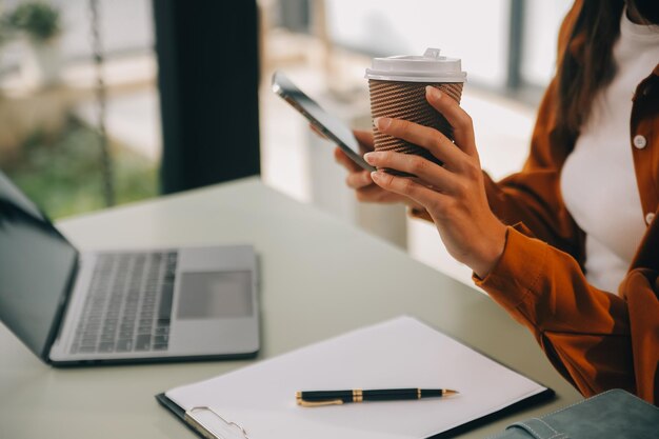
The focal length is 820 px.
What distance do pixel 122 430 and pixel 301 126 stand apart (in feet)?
11.4

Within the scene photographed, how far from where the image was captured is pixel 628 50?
3.74 feet

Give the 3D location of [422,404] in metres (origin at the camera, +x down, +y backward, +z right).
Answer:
(0.20, -0.87, 0.10)

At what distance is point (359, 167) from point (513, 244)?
37 cm

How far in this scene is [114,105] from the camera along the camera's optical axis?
3344 millimetres

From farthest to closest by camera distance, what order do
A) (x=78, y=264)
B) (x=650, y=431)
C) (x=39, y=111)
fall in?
(x=39, y=111) > (x=78, y=264) > (x=650, y=431)

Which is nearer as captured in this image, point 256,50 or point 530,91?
point 256,50

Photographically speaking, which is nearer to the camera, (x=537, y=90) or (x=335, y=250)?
(x=335, y=250)

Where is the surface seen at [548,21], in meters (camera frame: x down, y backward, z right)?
(-1.01, -4.17, 1.12)

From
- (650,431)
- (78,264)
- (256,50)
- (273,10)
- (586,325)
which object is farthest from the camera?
(273,10)

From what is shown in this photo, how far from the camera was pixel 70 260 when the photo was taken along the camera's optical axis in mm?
1221

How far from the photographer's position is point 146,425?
88 centimetres

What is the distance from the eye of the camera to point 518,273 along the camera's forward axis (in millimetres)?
835

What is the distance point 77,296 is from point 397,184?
0.58m

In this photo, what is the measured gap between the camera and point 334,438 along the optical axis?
32.1 inches

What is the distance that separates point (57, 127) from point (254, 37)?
84 centimetres

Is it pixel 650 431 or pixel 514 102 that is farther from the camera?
pixel 514 102

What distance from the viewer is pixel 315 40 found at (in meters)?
5.47

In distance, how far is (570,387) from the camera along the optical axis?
0.93 metres

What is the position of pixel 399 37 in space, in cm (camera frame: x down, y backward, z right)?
(-109, -489, 42)

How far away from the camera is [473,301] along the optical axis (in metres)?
1.14

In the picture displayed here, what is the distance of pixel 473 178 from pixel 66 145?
2.13m

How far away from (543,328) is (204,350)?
1.34 feet
